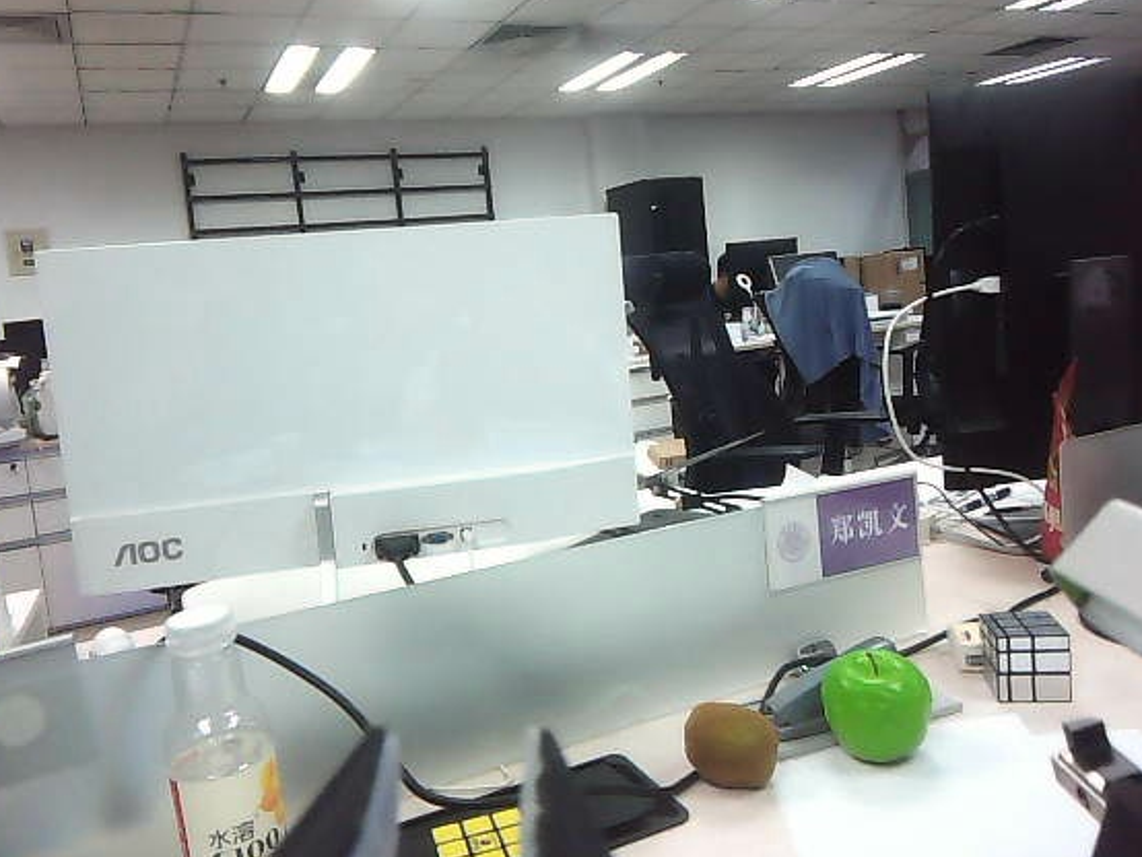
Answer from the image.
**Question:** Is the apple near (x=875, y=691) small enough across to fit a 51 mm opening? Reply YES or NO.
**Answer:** NO

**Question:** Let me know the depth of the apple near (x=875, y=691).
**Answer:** 0.695 m

